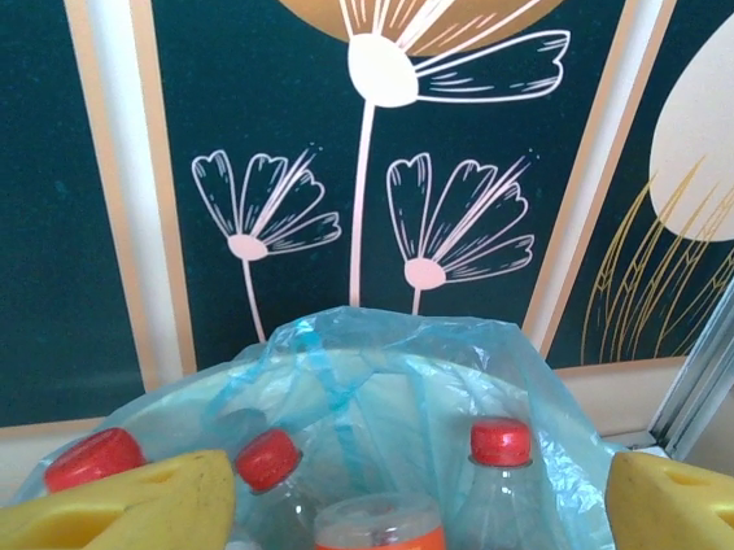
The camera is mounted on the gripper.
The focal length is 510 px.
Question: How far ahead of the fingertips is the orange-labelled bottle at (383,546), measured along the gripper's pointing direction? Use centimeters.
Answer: 7.3

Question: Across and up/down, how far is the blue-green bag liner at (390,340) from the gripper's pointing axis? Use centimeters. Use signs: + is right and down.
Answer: (-1.4, 7.2)

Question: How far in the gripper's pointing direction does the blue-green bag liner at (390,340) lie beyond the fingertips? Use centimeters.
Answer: 16.2

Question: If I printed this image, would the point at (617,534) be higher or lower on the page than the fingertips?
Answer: lower

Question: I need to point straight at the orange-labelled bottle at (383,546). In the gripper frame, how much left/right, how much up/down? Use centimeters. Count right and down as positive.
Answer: (-1.4, 11.7)

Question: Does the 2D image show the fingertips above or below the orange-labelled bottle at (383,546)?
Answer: above

